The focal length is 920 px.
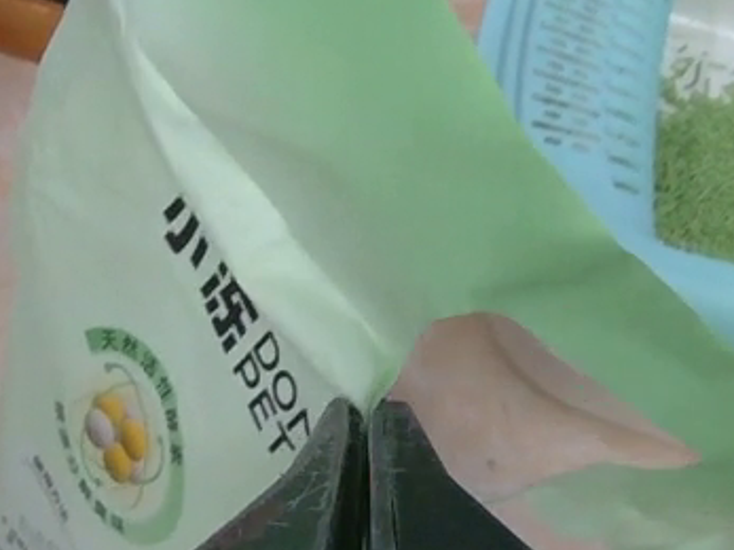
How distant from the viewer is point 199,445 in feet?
0.537

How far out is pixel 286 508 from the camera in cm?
9.7

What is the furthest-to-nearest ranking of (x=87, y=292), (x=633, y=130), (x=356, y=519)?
1. (x=633, y=130)
2. (x=87, y=292)
3. (x=356, y=519)

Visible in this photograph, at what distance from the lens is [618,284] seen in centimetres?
12.1

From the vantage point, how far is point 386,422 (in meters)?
0.130

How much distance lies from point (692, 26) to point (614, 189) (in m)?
0.249

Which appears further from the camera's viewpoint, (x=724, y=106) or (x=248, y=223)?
(x=724, y=106)

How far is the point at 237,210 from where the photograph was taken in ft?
0.488

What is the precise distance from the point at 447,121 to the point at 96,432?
0.102 m

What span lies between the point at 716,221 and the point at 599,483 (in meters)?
0.170

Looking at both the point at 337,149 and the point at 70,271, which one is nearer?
the point at 337,149

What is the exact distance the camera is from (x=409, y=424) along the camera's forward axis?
12.9cm

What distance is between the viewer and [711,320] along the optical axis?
339 mm

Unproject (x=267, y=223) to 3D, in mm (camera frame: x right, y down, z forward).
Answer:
(-16, -8, 147)

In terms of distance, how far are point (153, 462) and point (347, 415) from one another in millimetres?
56

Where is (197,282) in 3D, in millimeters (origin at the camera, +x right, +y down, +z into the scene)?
(-28, 1, 156)

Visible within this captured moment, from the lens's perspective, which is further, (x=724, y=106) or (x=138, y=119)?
(x=724, y=106)

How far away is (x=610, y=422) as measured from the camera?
0.438m

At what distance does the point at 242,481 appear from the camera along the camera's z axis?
0.157m

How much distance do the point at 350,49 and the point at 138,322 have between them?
6.7cm

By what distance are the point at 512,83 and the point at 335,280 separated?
277 mm

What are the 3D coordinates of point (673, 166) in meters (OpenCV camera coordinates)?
(0.173, -0.061, 0.510)

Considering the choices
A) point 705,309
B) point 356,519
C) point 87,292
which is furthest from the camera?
point 705,309
